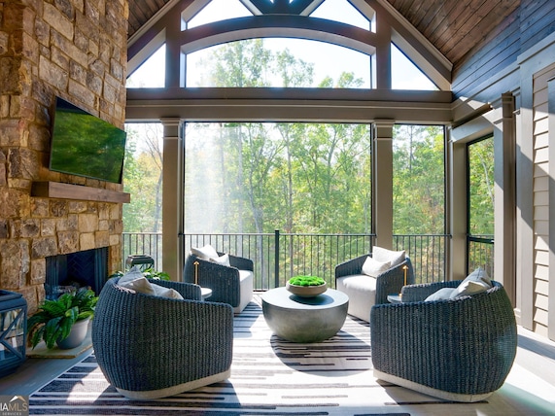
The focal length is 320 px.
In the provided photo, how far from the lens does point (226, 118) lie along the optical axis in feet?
15.3

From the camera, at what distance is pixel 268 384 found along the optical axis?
6.86 ft

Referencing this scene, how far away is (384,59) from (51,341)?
5.13 meters

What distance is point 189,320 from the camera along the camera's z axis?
1891 mm

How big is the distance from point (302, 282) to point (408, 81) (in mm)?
3696

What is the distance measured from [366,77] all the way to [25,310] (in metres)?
4.91

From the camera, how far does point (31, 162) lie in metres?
2.49

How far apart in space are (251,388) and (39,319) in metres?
1.66

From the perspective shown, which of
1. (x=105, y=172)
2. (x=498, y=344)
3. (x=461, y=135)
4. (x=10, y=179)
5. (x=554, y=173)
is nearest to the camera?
(x=498, y=344)

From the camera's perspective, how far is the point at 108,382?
2.03 metres

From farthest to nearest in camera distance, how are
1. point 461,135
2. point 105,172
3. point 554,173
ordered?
point 461,135
point 105,172
point 554,173

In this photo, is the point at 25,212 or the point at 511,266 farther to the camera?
the point at 511,266

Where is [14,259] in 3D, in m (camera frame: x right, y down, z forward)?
(-1.94, 0.38, 2.36)

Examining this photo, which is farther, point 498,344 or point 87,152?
point 87,152

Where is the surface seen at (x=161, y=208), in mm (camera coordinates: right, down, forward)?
(-1720, 8, 4757)

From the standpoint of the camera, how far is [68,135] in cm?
275

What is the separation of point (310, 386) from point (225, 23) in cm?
483

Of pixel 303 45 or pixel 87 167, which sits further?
pixel 303 45

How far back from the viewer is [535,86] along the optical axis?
3.03 meters

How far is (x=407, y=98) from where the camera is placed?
15.5 feet

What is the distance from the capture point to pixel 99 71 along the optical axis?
3357 mm

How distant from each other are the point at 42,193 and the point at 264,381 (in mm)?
2186

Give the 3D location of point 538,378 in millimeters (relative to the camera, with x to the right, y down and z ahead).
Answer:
(1772, 1156, 2163)
